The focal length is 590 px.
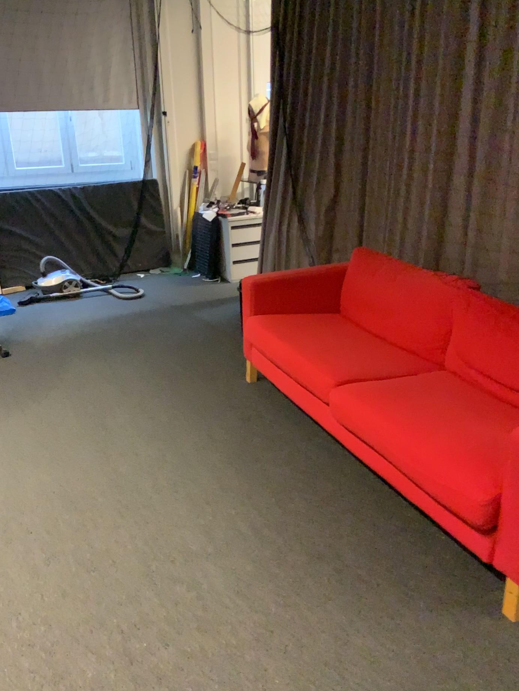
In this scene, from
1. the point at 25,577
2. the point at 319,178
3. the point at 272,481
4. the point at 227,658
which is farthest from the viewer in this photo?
the point at 319,178

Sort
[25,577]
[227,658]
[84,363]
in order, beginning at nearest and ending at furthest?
1. [227,658]
2. [25,577]
3. [84,363]

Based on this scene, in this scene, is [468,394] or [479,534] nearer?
[479,534]

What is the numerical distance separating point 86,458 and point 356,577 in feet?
4.50

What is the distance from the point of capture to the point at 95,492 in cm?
251

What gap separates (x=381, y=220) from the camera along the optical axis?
12.4ft

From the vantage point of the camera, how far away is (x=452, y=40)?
10.0ft

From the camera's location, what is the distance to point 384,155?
3.65 m

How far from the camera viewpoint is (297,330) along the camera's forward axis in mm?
3129

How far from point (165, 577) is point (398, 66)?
3001 millimetres

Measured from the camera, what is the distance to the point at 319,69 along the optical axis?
13.1 feet

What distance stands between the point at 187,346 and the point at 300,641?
2.50 metres

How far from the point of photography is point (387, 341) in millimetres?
3067

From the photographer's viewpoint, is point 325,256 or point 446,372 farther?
point 325,256

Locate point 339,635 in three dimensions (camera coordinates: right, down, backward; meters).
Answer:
(0.24, 0.88, -1.81)

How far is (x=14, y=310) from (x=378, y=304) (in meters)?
3.14

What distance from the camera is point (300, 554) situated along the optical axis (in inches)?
84.2

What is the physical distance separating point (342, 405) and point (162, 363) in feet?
5.47

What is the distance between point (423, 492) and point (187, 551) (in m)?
0.87

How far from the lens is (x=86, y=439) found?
2923mm

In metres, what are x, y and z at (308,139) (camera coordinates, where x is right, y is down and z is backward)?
(0.35, -1.46, -4.19)

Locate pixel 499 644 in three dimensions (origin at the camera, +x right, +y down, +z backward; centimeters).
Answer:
(71, 89, -177)
